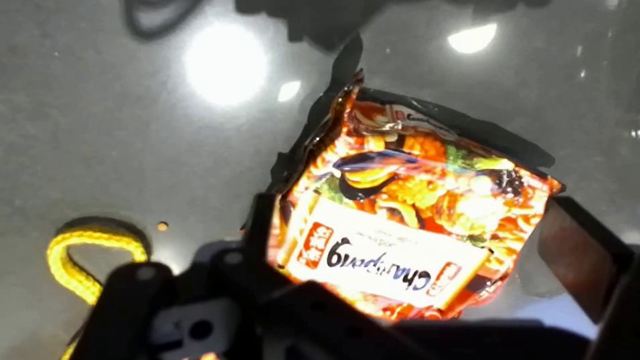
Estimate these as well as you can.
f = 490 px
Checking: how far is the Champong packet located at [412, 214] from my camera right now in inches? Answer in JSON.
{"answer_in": 11}
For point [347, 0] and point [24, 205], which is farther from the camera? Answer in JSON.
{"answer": "point [24, 205]"}
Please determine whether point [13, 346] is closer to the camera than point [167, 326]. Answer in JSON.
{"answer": false}
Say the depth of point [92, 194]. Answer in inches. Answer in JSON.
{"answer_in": 12}
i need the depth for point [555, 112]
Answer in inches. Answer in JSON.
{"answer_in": 12}
